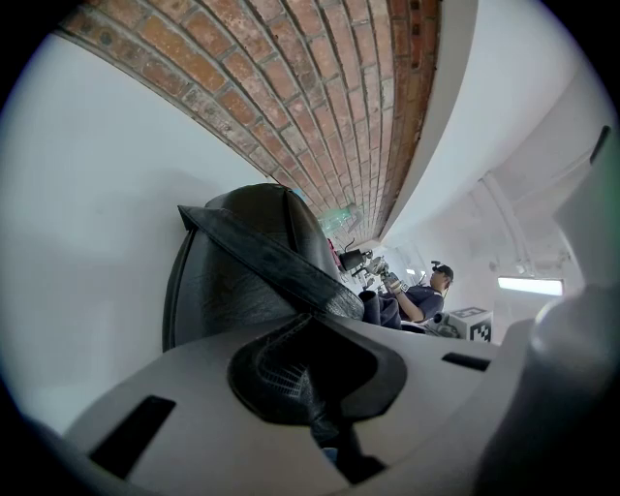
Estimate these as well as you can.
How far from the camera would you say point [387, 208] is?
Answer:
~55.3 in.
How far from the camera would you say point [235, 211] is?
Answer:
~5.5 in.
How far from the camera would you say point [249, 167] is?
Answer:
~16.5 in.
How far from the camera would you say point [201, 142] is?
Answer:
~9.6 in.
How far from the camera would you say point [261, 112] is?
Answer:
~11.6 in.
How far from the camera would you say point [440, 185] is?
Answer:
~33.6 in.
